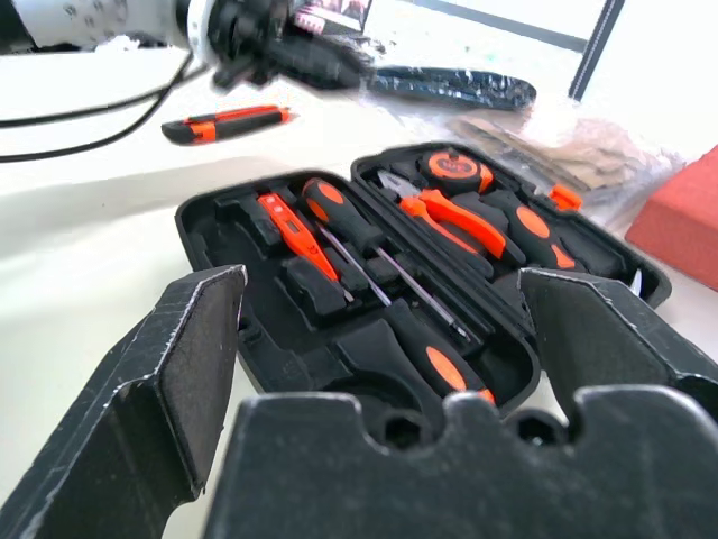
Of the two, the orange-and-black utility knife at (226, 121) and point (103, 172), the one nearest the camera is point (103, 172).
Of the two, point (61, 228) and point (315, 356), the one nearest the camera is point (315, 356).
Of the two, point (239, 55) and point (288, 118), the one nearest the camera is point (239, 55).
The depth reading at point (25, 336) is 250 mm.
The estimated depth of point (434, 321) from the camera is 272 mm.
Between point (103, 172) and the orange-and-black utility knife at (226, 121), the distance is 136 mm.
